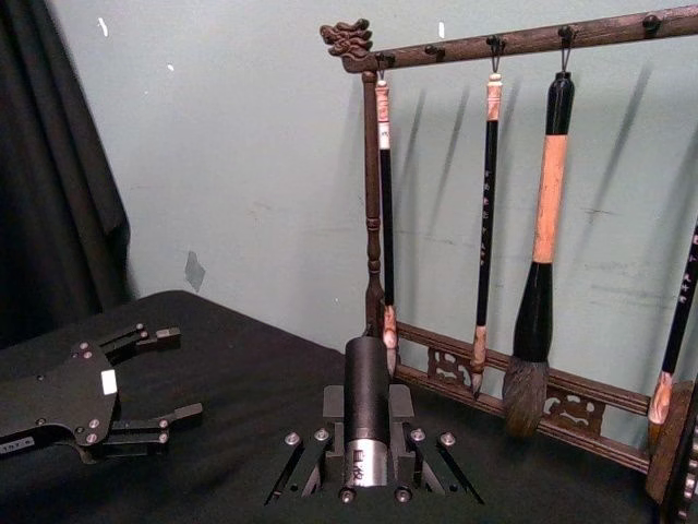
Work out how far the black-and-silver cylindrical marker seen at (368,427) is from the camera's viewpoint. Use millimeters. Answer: Approximately 147 mm
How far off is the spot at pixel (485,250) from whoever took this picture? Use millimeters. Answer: Approximately 310 mm
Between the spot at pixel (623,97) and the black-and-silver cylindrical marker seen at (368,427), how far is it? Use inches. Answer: Approximately 11.1 in
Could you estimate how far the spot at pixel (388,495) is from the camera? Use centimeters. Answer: Approximately 10.4 cm
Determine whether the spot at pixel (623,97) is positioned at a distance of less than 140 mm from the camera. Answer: No
